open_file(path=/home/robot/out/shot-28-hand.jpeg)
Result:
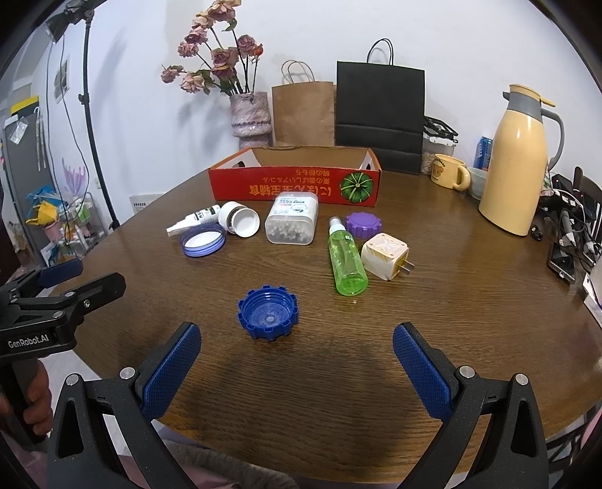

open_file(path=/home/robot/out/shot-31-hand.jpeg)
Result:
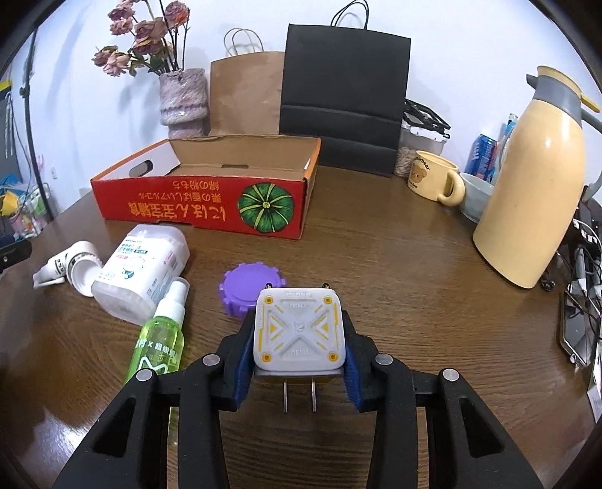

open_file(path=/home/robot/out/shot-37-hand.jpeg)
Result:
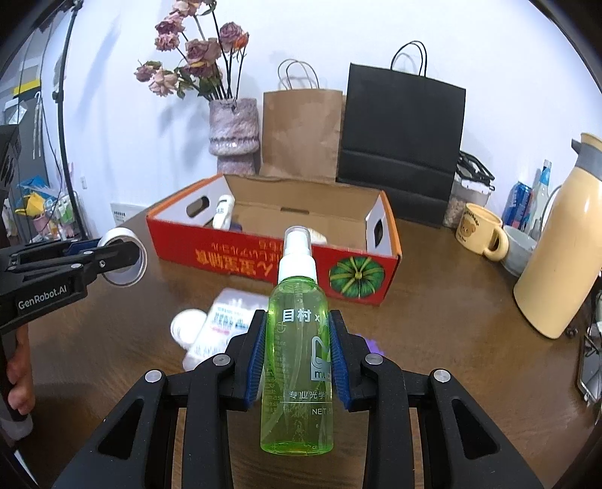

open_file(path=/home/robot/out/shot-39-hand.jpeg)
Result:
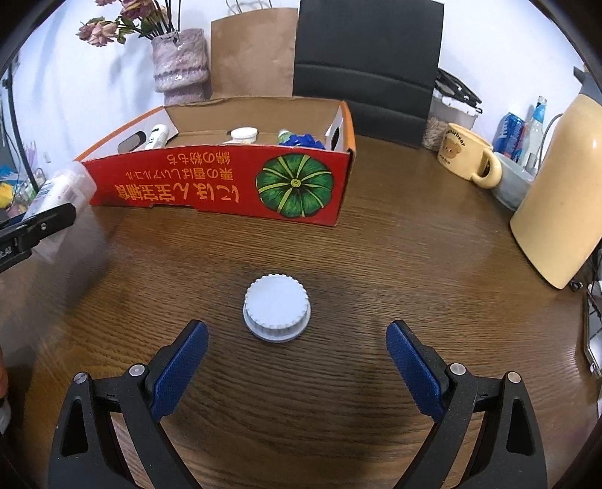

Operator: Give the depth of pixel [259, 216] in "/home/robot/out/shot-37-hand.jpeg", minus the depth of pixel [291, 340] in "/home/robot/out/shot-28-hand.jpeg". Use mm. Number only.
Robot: 236
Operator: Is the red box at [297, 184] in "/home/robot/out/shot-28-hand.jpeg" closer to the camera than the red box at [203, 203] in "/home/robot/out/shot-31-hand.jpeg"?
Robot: no
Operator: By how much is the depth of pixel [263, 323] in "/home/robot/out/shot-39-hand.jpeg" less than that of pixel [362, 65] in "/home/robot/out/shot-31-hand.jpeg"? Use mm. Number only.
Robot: 202
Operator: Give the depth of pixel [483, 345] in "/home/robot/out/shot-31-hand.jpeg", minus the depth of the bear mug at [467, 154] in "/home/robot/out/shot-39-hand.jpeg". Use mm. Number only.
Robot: -128
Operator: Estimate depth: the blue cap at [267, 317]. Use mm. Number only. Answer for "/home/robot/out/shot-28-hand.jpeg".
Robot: 208
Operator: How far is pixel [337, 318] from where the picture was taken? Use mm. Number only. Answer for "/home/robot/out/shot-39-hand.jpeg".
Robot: 139
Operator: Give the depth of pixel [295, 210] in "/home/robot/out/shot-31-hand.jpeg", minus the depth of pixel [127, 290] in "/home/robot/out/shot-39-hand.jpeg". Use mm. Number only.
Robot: 83
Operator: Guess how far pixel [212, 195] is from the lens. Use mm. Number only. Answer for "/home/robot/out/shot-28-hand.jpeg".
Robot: 483
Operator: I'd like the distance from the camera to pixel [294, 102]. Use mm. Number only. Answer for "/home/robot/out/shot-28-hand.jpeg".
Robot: 604
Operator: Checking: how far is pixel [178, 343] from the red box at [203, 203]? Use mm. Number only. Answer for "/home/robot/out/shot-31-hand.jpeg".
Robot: 156
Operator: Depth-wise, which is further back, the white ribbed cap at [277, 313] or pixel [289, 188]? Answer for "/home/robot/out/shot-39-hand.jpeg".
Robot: pixel [289, 188]
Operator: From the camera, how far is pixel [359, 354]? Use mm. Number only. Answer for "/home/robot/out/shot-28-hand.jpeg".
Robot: 175
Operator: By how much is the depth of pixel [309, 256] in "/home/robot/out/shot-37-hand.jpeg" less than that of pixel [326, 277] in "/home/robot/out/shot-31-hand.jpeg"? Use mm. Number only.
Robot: 76
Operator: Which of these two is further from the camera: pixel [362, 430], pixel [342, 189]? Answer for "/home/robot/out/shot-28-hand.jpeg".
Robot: pixel [342, 189]
